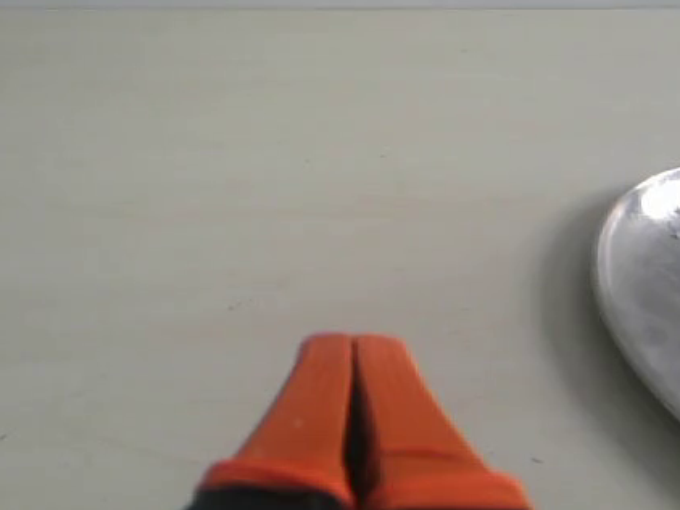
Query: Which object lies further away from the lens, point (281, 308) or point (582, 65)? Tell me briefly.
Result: Point (582, 65) is further away.
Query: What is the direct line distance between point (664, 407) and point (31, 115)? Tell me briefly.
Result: Roughly 39.7cm in a straight line.
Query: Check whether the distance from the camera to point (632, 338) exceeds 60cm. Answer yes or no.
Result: No.
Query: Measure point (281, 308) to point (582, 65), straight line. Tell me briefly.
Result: My estimate is 33.5cm.
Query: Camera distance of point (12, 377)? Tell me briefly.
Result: 33.9cm from the camera.
